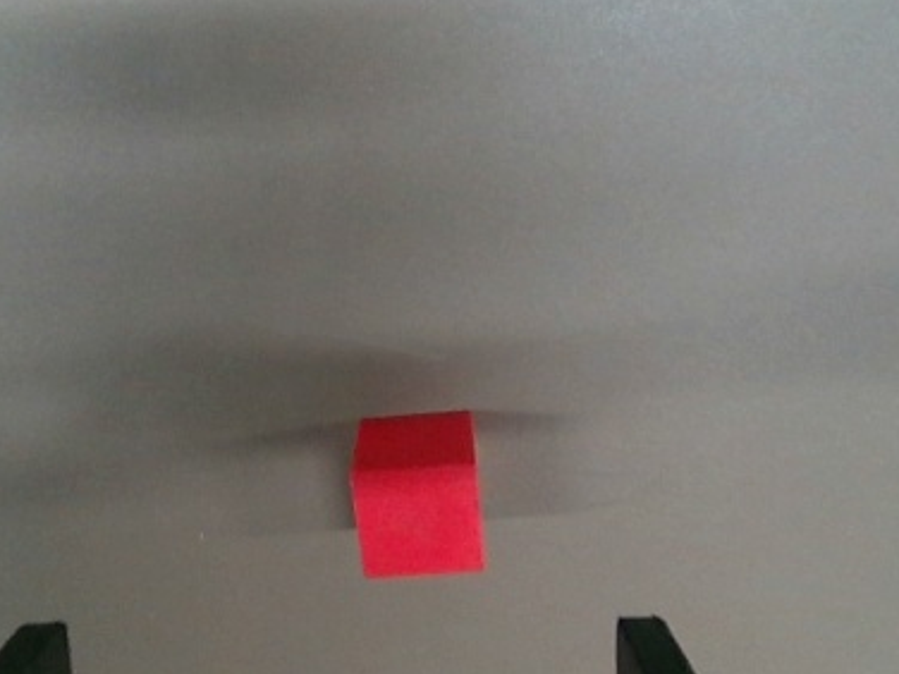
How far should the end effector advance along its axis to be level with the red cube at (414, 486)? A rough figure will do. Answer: 4 in along the approach axis.
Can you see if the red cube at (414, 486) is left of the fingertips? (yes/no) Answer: no
